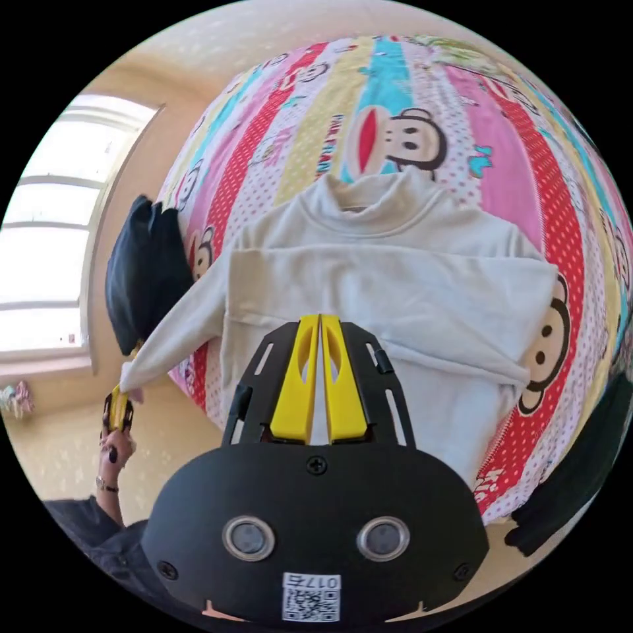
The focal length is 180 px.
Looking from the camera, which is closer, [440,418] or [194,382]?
[440,418]

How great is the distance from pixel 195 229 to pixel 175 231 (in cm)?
6.0

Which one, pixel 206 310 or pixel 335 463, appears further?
pixel 206 310

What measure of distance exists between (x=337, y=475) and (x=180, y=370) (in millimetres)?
567

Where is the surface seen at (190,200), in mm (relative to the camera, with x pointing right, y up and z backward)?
(-398, 390, -430)

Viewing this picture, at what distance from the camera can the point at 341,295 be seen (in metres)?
0.22

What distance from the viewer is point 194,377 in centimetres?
39.7

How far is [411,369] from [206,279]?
14.20 inches

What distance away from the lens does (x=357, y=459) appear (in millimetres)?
45

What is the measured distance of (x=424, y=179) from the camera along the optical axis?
174 millimetres

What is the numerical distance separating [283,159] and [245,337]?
0.35m

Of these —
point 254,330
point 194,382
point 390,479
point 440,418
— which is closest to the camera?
point 390,479

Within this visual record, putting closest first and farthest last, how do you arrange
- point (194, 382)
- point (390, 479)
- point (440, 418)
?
point (390, 479)
point (440, 418)
point (194, 382)

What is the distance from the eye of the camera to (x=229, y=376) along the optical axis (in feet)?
0.99

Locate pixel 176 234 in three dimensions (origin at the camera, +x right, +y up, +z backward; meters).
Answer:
(-0.381, 0.242, -0.384)

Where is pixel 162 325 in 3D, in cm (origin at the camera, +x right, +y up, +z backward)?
(-30.8, -0.5, -29.4)

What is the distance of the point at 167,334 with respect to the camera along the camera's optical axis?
0.965ft

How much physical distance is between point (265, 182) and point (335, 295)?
0.913 feet

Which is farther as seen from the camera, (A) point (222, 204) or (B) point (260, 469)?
(A) point (222, 204)

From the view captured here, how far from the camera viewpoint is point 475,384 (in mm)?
163

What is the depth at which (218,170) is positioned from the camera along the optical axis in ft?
1.21

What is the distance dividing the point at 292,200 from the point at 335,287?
161mm

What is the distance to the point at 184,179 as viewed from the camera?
1.544ft
